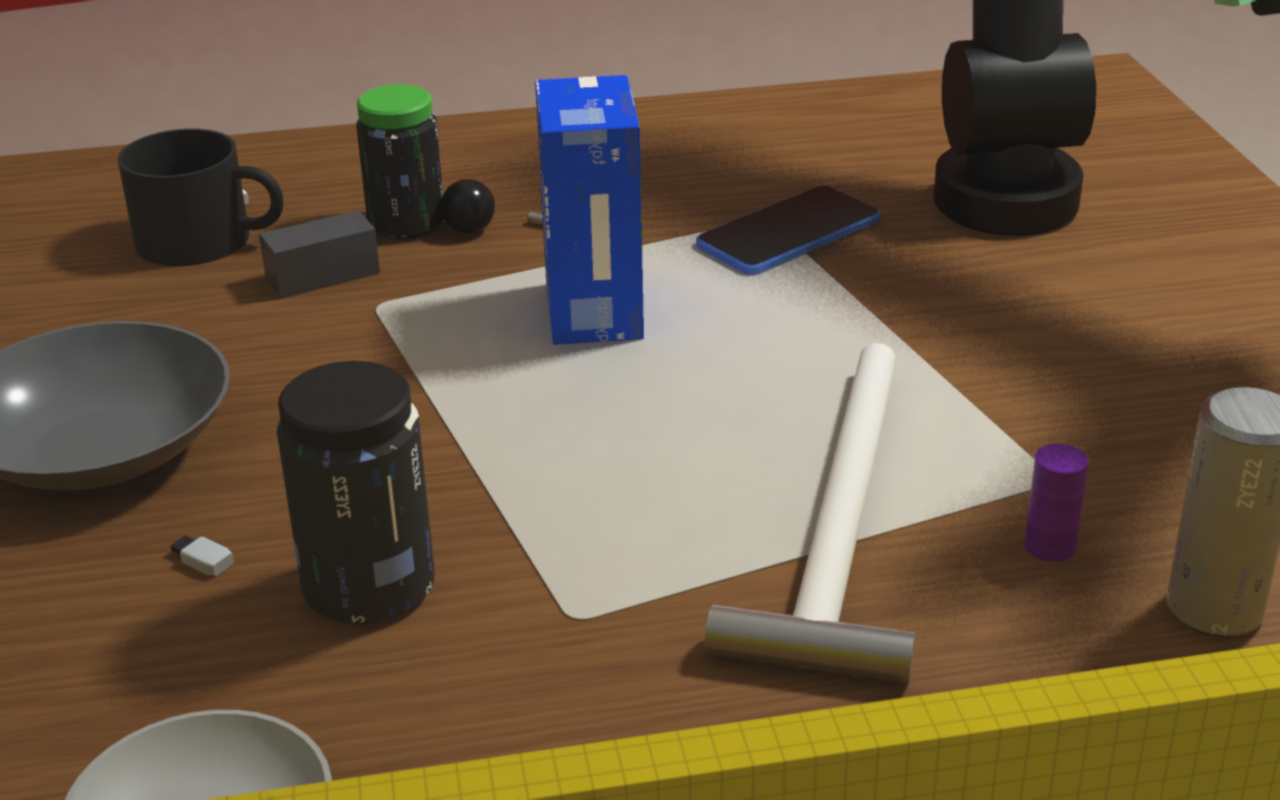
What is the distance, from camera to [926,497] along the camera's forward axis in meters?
1.081

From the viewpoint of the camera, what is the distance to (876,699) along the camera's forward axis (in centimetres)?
93.2

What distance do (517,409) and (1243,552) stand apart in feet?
1.554

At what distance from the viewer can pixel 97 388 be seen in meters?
1.189

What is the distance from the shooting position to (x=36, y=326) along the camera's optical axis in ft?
4.204

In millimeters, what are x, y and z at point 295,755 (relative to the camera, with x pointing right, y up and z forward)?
(-172, -178, 881)

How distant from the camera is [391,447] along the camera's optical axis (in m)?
0.936

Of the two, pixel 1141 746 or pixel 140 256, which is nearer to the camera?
pixel 1141 746

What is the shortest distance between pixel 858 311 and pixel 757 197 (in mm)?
201

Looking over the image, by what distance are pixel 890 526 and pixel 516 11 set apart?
3.140 metres

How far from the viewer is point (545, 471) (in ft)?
3.649

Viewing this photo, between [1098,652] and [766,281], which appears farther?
[766,281]

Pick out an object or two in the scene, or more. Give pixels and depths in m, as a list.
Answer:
- mug [193, 201]: 1.330 m
- hammer [829, 562]: 0.988 m

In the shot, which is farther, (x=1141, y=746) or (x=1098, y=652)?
(x=1098, y=652)

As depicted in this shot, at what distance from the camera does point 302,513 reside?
0.955m

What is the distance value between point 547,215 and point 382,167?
0.216 meters

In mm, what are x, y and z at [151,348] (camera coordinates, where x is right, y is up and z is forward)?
(-331, 35, 1195)

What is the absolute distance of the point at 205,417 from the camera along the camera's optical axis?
43.16 inches
